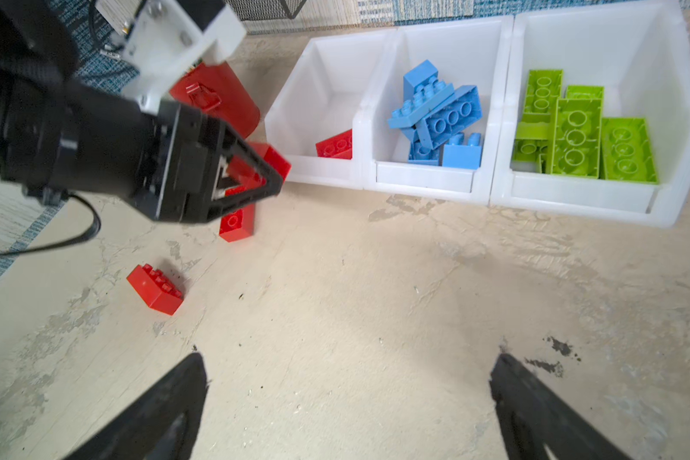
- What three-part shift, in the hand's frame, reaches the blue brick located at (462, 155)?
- Go 10.3 centimeters right, 1.3 centimeters up and 18.8 centimeters forward.
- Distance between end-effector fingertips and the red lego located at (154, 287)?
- 31.2 centimeters away.
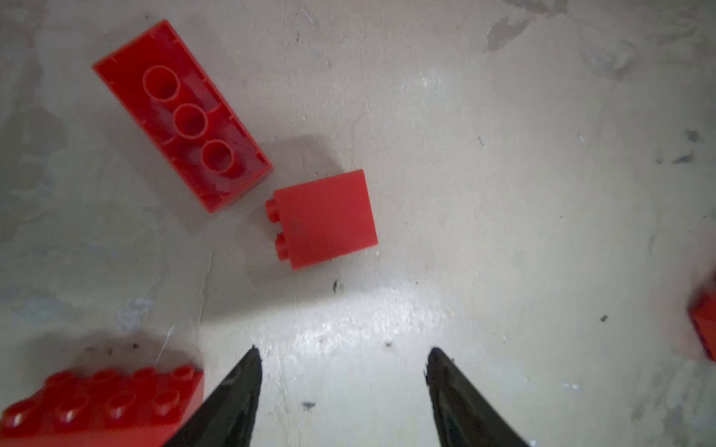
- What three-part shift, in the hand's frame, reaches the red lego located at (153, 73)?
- Go 7.3 centimeters left, 9.0 centimeters up and 5.0 centimeters forward.
